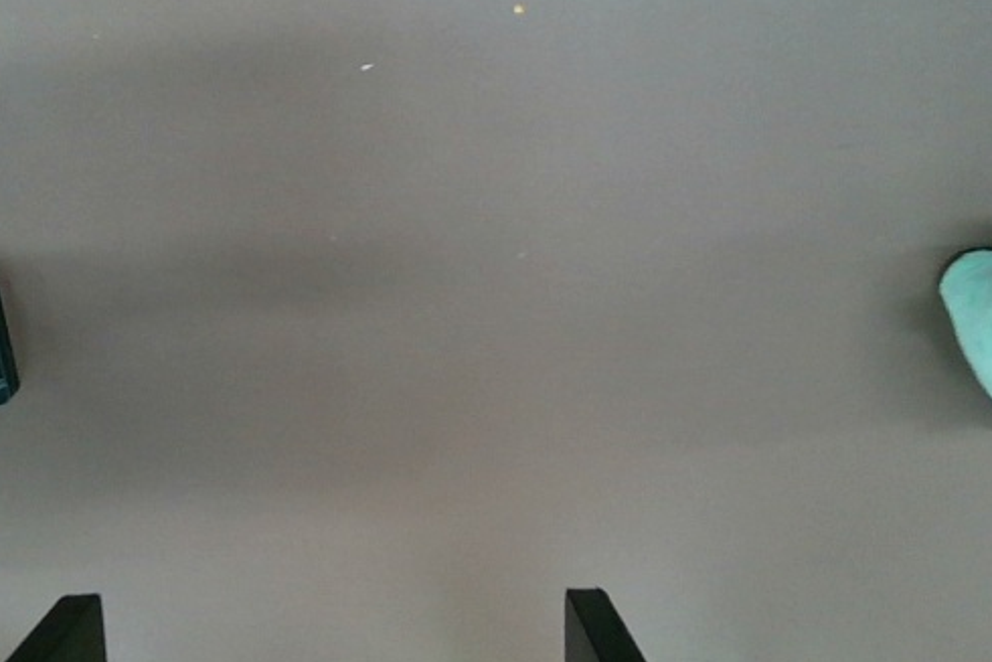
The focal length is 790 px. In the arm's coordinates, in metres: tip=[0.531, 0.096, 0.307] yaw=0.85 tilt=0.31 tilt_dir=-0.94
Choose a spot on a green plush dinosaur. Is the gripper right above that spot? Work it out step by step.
Green plush dinosaur: pixel (986, 282)
Going straight down, the gripper lands at: (400, 207)
Offset right in the picture ≈ 0.318 m
Offset up in the picture ≈ -0.031 m
Picture right, in the arm's axes = (cos(yaw), sin(yaw)) = (cos(0.85), sin(0.85)) = (0.660, 0.751)
Picture up, in the arm's axes = (-sin(yaw), cos(yaw)) = (-0.751, 0.660)
Move = offset right · picture right + offset up · picture up = 0.318 · (0.660, 0.751) + (-0.031) · (-0.751, 0.660) = (0.233, 0.218) m
New position = tip + move = (0.531, 0.096) + (0.233, 0.218) = (0.764, 0.314) m
Length of the move = √(0.233² + 0.218²) = 0.319 m
Lined up (within 0.02 m)? 0.319 ≥ 0.02, so no
